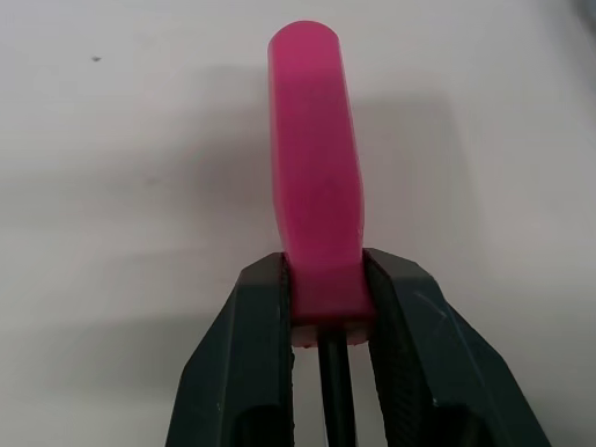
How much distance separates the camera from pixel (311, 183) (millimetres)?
Pixel (311, 183) sits about 95 millimetres away.
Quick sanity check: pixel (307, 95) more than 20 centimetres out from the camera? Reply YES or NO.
NO
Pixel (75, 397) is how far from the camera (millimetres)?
About 97 millimetres from the camera.
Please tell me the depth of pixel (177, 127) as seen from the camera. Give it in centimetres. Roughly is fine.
14 centimetres.
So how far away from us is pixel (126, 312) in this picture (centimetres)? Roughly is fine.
The camera is 11 centimetres from pixel (126, 312).
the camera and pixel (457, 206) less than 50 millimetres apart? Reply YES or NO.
NO
